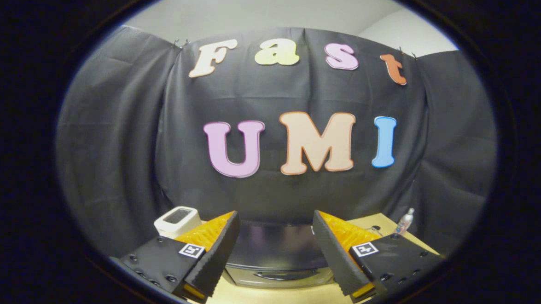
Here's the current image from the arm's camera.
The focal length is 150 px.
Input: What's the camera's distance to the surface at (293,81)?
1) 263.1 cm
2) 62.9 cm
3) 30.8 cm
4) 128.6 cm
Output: 2) 62.9 cm
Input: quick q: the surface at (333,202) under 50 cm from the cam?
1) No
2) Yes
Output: 1) No
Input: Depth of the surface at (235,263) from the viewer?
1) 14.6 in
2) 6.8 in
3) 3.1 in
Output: 1) 14.6 in
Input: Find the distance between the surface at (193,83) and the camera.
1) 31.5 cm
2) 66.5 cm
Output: 2) 66.5 cm
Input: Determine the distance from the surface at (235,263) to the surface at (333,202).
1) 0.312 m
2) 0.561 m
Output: 2) 0.561 m
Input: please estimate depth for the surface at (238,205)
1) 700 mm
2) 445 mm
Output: 1) 700 mm
